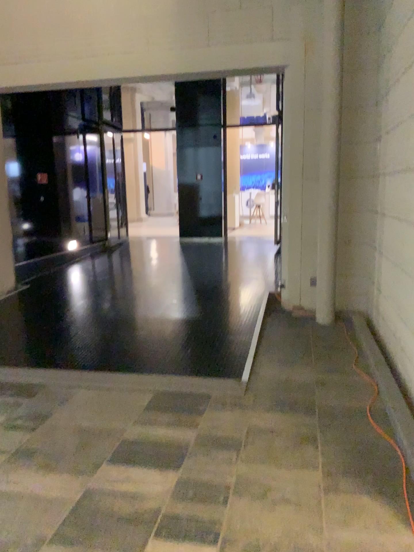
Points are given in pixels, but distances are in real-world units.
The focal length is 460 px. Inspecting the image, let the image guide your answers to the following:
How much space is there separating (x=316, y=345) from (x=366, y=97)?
2.53 metres

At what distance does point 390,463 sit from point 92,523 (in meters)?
1.64

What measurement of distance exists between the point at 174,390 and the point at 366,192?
2969 mm

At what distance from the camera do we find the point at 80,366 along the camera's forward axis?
4066 mm

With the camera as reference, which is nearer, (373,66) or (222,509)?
(222,509)

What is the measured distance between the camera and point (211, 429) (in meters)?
2.92

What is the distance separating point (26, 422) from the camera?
3068 mm

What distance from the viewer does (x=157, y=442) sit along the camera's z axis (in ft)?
9.09

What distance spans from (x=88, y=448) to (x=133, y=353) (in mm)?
1439

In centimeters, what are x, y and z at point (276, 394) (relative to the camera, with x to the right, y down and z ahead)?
(53, 94, 347)

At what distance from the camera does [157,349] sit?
4145mm

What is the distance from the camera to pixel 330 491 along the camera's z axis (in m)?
2.38

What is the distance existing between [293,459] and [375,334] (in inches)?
94.1

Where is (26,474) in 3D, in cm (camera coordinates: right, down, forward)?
(-101, 115, 259)

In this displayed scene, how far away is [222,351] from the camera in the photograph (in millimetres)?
4020

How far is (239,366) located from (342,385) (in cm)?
82

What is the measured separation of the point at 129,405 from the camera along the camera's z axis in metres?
3.25

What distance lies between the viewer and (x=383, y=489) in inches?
94.9

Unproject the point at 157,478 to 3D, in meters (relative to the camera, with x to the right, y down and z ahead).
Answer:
(-0.26, 1.10, 2.44)
